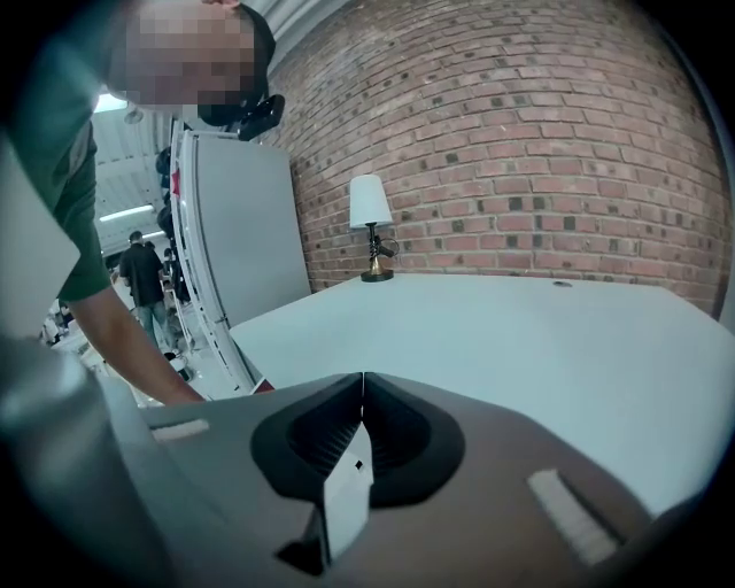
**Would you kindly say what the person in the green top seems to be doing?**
Leaning over and reaching down

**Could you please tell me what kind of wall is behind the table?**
A brick wall

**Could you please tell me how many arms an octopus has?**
An octopus has eight arms.

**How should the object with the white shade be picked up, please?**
Gently, by its sturdy stem or base

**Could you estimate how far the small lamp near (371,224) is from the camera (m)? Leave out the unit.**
0.59

